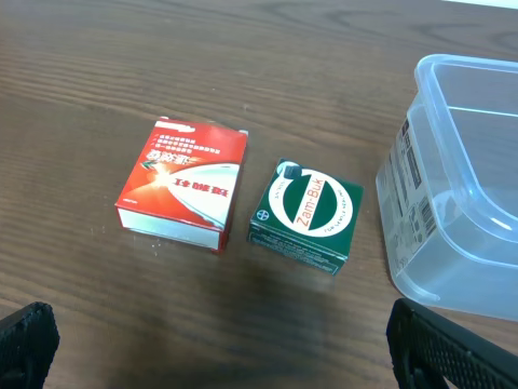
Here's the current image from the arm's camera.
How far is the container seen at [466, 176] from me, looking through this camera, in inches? 6.0 in
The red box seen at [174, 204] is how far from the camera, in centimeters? 22.2 cm
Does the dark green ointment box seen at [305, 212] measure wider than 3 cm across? Yes
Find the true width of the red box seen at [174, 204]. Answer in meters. 0.069 m
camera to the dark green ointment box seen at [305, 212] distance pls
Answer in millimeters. 227 mm
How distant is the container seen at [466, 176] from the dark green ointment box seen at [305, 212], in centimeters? 9.2 cm
